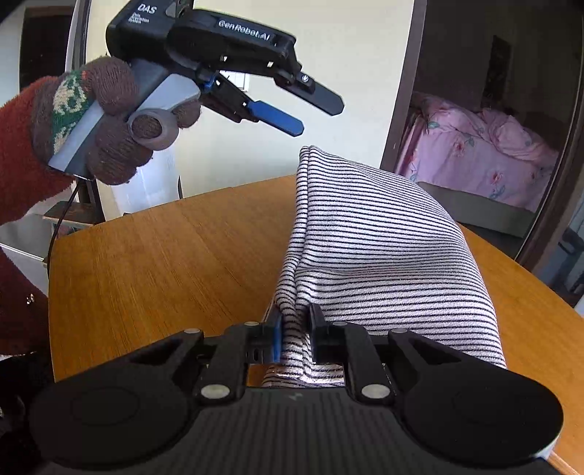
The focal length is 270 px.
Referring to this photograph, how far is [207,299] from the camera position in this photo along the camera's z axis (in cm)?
20.7

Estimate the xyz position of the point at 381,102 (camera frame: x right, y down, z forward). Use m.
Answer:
(0.175, -0.297, 0.483)

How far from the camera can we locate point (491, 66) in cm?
216.7

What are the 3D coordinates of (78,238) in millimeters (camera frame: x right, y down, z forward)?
(-251, -10, 239)

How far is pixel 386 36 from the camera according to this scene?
0.40 m

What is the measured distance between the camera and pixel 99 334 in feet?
0.53

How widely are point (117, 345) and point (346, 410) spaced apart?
181 millimetres

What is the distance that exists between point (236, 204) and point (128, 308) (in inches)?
7.47

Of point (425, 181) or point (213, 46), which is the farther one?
point (425, 181)

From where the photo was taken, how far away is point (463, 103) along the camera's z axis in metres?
2.46

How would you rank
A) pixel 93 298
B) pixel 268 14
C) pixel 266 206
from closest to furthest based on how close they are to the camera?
pixel 93 298, pixel 266 206, pixel 268 14

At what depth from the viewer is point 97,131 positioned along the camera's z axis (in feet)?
0.47

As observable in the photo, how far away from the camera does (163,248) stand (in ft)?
0.81

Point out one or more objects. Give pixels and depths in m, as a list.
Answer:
- wooden table (164, 263): 0.231 m

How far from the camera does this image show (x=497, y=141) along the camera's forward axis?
103.0 cm

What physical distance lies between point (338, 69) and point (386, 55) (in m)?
0.10

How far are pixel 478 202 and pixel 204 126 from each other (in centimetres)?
146.5

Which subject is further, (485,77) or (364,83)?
(485,77)
